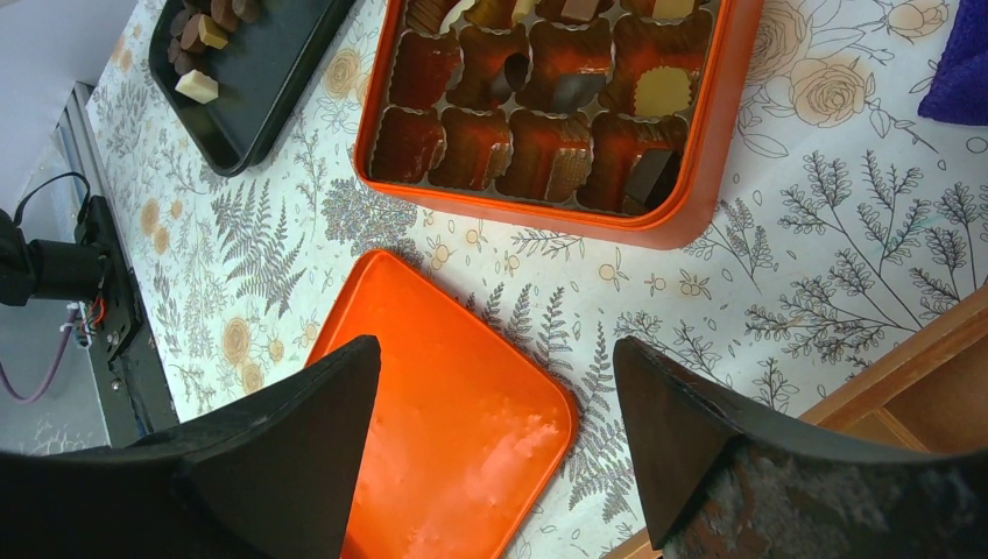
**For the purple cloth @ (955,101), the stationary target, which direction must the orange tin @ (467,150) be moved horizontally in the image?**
right

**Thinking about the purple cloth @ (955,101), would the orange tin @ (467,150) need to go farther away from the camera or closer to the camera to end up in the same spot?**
closer

